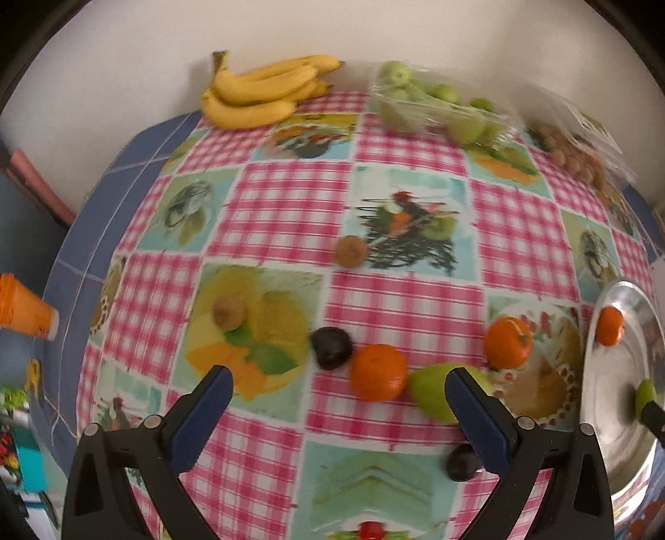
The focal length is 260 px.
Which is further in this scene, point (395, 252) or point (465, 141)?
point (465, 141)

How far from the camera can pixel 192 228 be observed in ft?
0.759

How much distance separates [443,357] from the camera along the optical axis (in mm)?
166

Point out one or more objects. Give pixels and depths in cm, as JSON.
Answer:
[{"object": "dark plum", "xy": [331, 347], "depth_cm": 15.6}, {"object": "checked tablecloth", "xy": [282, 199], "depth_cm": 23.0}, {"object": "green fruit", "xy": [432, 391], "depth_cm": 13.3}, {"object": "mandarin", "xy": [377, 372], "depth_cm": 14.0}]

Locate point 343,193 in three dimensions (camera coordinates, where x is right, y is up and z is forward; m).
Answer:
(0.006, 0.092, 0.226)

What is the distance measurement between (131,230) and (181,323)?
181 mm

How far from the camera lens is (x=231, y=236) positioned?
22.1 cm

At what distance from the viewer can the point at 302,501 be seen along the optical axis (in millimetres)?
134

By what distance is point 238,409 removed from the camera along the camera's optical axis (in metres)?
0.164

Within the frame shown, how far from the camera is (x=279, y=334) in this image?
18.3 centimetres

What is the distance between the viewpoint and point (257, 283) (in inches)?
7.86

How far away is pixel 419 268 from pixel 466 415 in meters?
0.129

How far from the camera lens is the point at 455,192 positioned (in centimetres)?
21.7

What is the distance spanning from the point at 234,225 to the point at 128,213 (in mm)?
211

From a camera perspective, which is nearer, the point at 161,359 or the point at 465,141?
the point at 161,359

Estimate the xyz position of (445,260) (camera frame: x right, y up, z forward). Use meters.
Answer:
(0.088, 0.026, 0.193)

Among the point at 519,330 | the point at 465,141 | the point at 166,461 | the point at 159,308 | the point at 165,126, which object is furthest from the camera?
the point at 165,126

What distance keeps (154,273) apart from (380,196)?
24.0 centimetres
